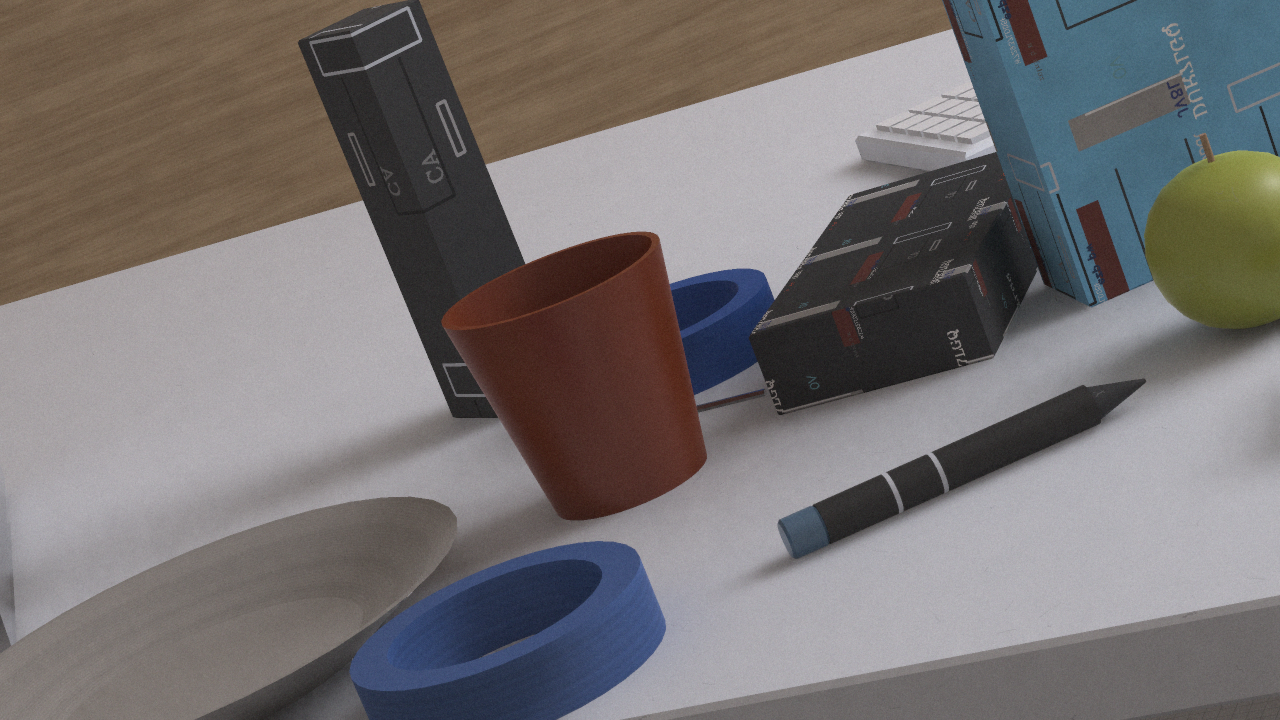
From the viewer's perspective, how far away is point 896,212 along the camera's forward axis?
128.9cm

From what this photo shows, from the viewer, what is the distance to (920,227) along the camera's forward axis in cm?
125.1

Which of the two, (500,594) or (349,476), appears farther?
(349,476)

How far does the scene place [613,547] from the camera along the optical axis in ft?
3.431

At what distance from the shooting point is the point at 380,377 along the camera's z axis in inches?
59.43

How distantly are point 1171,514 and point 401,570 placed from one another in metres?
0.323

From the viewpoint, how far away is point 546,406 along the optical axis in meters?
1.147

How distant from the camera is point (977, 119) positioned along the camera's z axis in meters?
1.476

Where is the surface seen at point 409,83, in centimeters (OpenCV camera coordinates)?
(-9.7, -11.7, 132.0)

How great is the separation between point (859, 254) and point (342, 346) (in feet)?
1.420

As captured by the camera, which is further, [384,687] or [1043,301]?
[1043,301]

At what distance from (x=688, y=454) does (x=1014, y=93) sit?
0.594ft

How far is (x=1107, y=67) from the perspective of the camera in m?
1.167

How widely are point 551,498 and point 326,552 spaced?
9.6 cm

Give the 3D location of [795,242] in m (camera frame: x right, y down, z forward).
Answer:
(0.072, -0.055, 1.454)

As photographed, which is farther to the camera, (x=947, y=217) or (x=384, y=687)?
(x=947, y=217)

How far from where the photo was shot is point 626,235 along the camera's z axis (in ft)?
3.918
